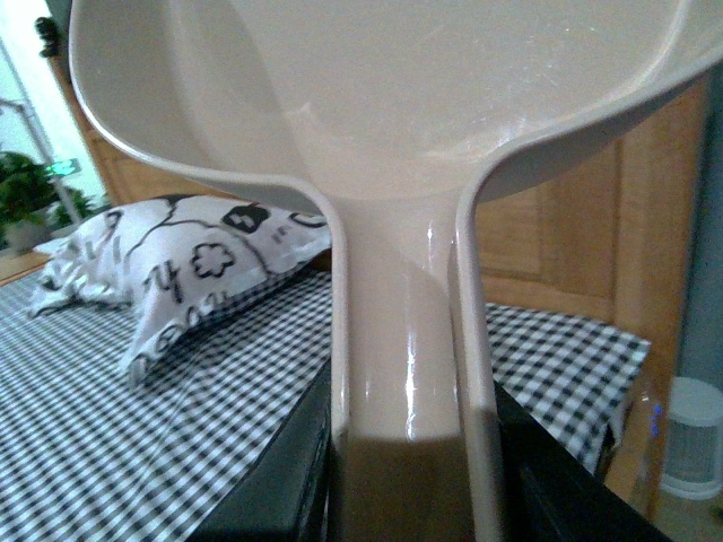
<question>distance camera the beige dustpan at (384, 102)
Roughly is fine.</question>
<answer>7 in</answer>
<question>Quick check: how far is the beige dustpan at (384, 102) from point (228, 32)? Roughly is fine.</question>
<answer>3 in</answer>
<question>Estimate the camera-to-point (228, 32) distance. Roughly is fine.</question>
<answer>8 in</answer>
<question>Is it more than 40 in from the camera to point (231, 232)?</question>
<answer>No</answer>
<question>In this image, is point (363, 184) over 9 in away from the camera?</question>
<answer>No</answer>
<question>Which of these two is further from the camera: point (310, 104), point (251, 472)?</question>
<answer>Point (310, 104)</answer>
